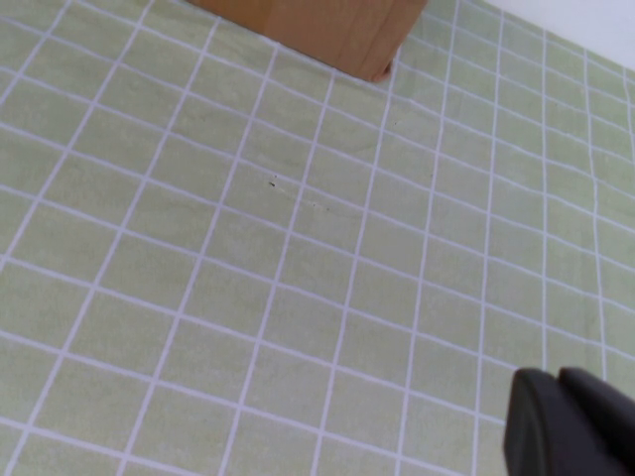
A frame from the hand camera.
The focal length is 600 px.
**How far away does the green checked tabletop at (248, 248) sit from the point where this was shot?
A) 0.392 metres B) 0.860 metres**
A) 0.392 metres

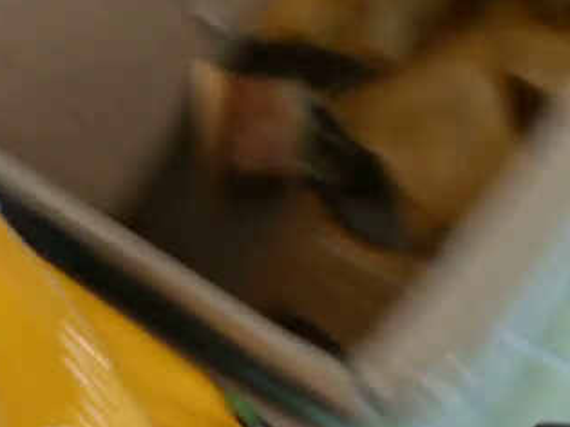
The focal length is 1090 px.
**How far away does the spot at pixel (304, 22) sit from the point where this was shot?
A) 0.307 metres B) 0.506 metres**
B) 0.506 metres

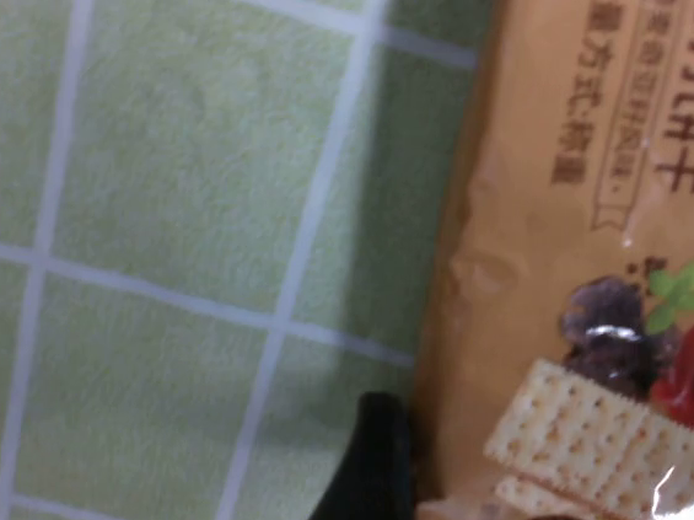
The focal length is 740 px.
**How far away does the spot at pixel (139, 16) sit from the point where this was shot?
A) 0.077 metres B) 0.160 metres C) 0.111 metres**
C) 0.111 metres

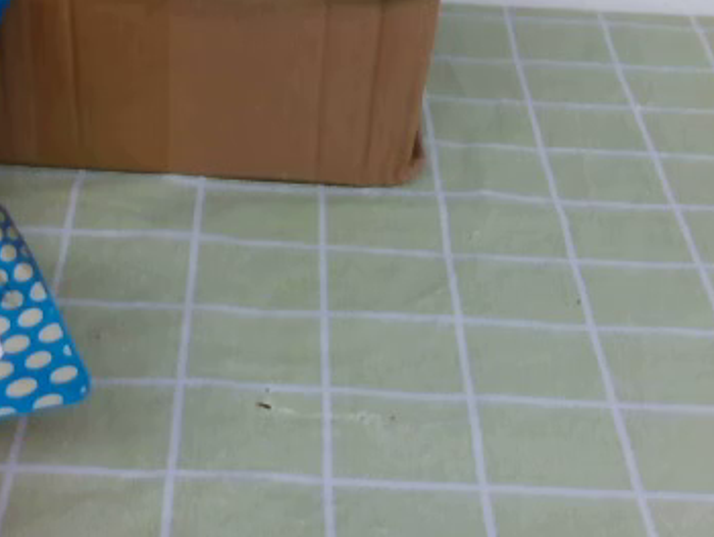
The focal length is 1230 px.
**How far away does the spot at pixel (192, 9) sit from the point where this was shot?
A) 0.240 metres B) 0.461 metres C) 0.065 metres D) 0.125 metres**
B) 0.461 metres

